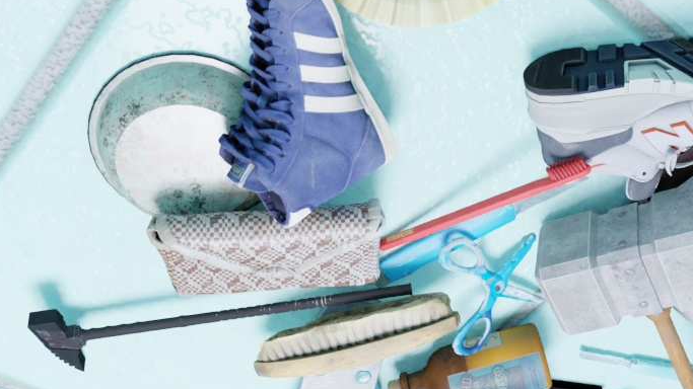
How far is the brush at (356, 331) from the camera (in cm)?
84.4
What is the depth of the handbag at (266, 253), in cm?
78.1
